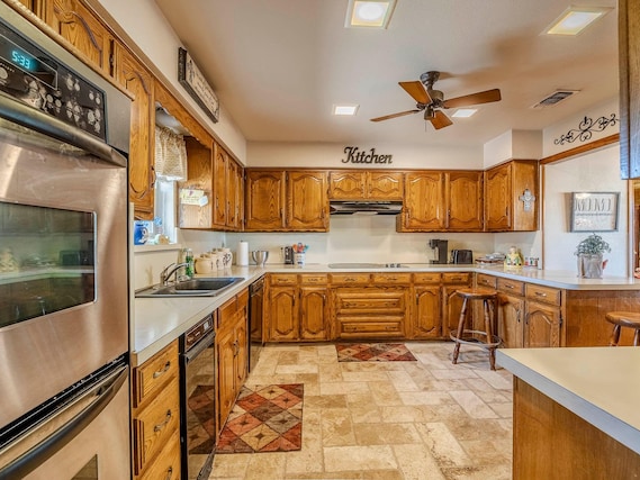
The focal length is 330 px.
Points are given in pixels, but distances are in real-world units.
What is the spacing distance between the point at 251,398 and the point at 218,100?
8.33ft

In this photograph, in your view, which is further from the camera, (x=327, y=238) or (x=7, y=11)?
(x=327, y=238)

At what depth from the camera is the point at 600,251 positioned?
2.81 metres

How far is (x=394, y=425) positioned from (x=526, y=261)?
9.53 ft

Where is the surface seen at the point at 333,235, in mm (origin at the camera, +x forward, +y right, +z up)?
(4619, 190, 61)

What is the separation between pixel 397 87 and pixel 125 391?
2732mm

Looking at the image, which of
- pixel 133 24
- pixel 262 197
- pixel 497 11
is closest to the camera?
pixel 133 24

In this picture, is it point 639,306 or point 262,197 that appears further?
point 262,197

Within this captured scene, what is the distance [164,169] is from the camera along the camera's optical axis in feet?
8.29

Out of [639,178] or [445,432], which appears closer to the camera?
[639,178]

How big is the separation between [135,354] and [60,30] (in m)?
1.12

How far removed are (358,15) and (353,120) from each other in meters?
1.67

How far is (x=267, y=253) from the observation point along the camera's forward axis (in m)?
4.45

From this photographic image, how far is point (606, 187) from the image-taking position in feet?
11.0

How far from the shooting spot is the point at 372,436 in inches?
83.7

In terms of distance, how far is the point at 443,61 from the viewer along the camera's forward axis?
235 cm

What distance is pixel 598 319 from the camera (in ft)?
8.70

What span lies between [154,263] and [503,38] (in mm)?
2867

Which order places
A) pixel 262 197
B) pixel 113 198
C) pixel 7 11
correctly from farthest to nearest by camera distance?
pixel 262 197 → pixel 113 198 → pixel 7 11

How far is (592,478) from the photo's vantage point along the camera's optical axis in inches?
29.1

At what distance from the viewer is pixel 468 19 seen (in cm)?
191

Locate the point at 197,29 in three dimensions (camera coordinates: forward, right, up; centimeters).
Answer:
(201, -74, 126)

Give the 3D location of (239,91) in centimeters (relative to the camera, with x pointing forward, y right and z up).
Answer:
(285, -69, 127)
